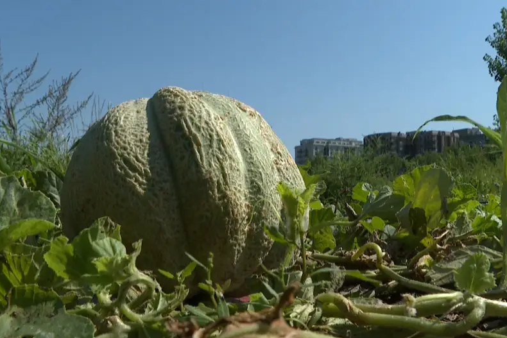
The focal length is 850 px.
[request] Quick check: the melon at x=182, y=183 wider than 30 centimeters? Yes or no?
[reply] No
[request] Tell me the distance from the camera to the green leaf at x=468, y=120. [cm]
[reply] About 77.8 centimeters
